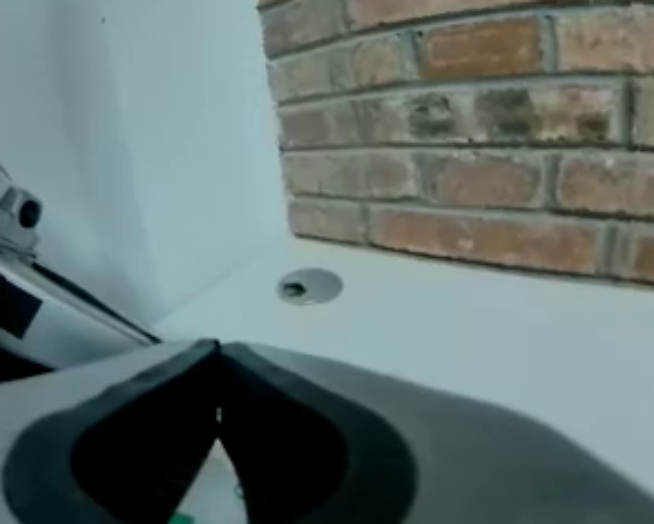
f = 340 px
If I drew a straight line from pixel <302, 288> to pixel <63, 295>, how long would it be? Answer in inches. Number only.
10.1
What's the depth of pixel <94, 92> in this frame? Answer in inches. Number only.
8.4
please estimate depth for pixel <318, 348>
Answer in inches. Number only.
11.1
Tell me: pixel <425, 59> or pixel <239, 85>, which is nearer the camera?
pixel <425, 59>
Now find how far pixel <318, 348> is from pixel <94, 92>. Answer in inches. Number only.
11.4
